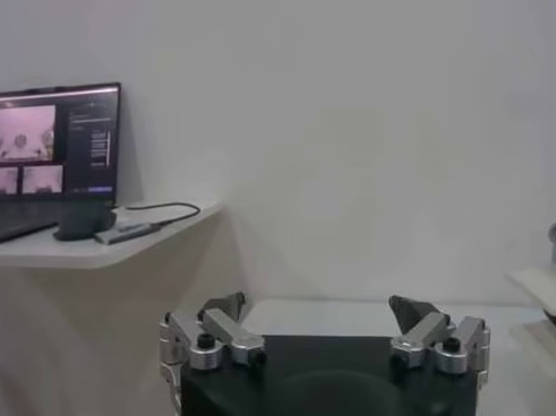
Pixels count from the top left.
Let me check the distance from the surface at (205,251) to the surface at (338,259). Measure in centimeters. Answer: 28.0 centimeters
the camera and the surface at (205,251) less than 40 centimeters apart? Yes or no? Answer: No
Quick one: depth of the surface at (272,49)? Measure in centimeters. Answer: 69.3 centimeters
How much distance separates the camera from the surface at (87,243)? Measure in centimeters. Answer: 49.8 centimeters
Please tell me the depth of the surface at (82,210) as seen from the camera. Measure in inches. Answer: 21.8 inches
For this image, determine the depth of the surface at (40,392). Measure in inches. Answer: 39.5 inches
